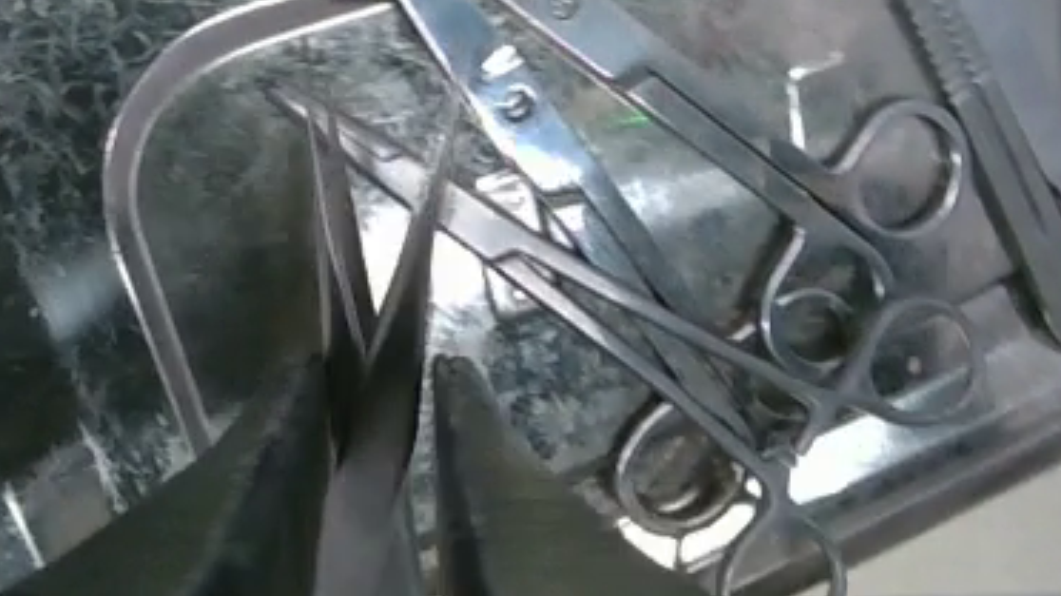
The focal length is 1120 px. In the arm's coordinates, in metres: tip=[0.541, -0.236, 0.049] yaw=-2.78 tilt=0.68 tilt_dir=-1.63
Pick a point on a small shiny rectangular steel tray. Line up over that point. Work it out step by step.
Small shiny rectangular steel tray: at (47, 280)
Spot straight below the gripper: (356, 332)
Error right in the image: about -0.043 m
Error up in the image: about 0.009 m
Image right, in the arm's axes = (cos(yaw), sin(yaw)) = (cos(-2.78), sin(-2.78)) = (-0.935, -0.354)
Image up, in the arm's axes = (-sin(yaw), cos(yaw)) = (0.354, -0.935)
Move = error right * image right + error up * image up = -0.043 * (-0.935, -0.354) + 0.009 * (0.354, -0.935) = (0.043, 0.007) m
New position = tip + move = (0.541, -0.236) + (0.043, 0.007) = (0.584, -0.229) m
Length of the move = sqrt(0.043^2 + 0.007^2) = 0.044 m
Lined up already (within 0.02 m)? 0.044 >= 0.02, so no
